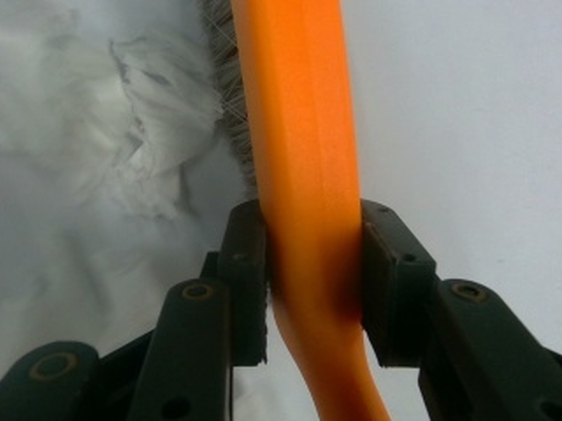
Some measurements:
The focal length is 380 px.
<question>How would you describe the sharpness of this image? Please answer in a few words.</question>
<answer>Soft and slightly blurry</answer>
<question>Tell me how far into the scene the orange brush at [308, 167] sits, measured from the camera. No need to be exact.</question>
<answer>9 centimeters</answer>
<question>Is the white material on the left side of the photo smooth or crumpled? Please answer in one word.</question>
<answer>Crumpled</answer>
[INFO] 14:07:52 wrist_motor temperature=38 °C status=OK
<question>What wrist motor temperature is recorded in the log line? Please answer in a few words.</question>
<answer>38 °C</answer>
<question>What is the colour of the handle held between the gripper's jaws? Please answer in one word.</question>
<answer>Orange</answer>
